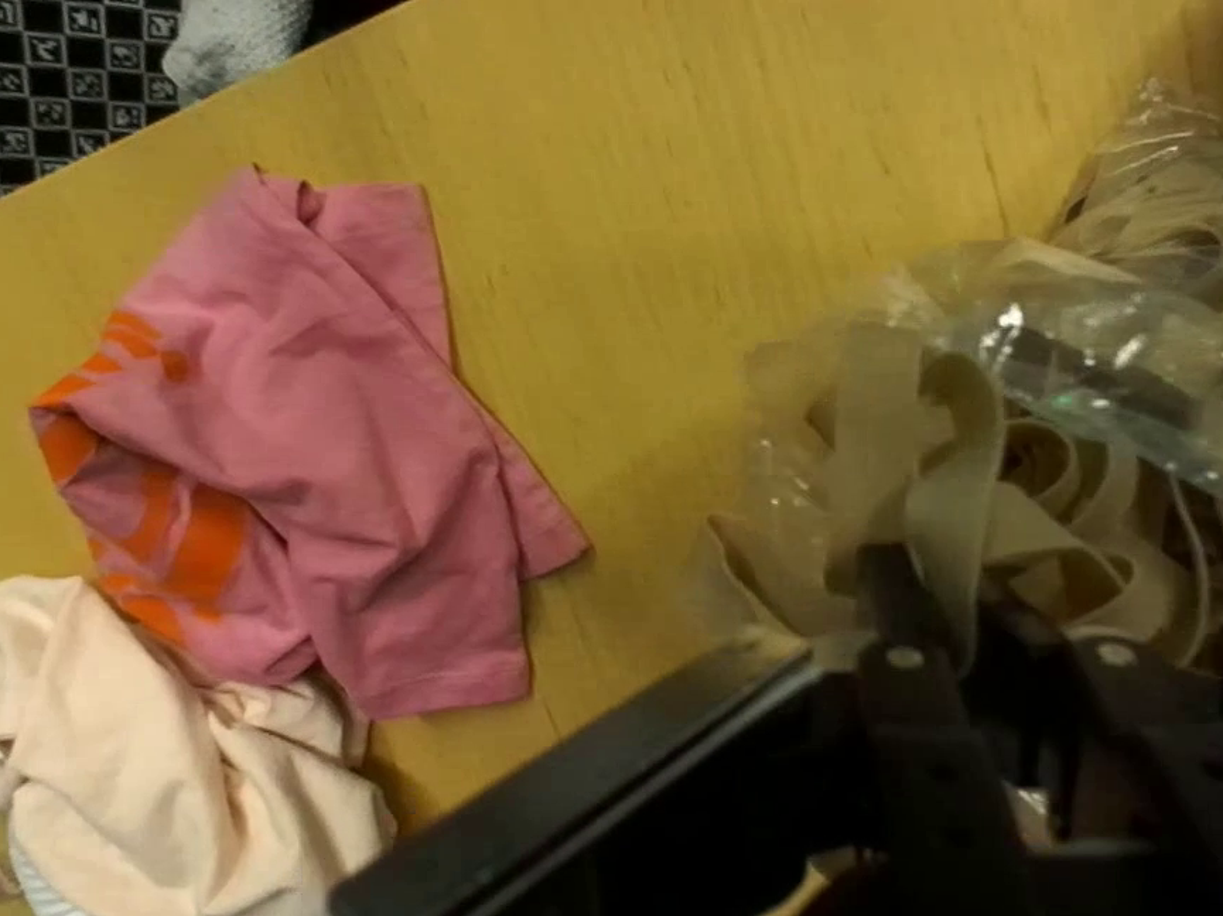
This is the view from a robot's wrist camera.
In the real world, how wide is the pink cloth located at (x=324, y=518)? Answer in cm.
Approximately 16.2 cm
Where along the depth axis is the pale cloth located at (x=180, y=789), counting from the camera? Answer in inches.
Approximately 16.4 in
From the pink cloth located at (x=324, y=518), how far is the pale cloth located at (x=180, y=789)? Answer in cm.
Approximately 13.9 cm
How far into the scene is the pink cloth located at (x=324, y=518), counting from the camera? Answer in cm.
Approximately 37.4 cm
